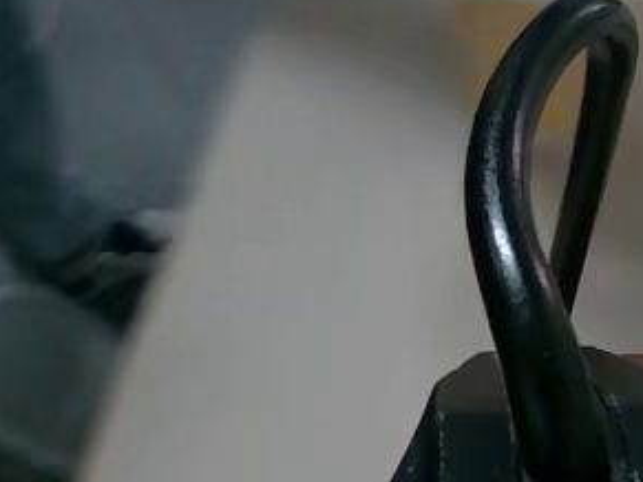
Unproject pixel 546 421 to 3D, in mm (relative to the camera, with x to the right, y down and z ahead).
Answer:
(18, 15, 69)

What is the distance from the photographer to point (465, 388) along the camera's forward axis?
0.077 m

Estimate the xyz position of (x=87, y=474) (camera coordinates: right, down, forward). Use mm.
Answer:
(-66, 67, 257)

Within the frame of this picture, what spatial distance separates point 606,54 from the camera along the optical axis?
0.097 m

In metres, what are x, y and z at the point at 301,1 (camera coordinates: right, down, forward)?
(-0.007, -0.103, 0.387)

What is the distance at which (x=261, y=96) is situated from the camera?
1.150ft

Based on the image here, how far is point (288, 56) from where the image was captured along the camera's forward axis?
364mm

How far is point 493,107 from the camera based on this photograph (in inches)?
3.10

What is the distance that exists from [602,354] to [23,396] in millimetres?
410

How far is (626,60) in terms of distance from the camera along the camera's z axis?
0.322 ft

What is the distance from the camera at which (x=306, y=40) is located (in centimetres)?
36.8

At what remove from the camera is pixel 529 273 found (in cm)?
7.4

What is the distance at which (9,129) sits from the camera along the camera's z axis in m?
1.015
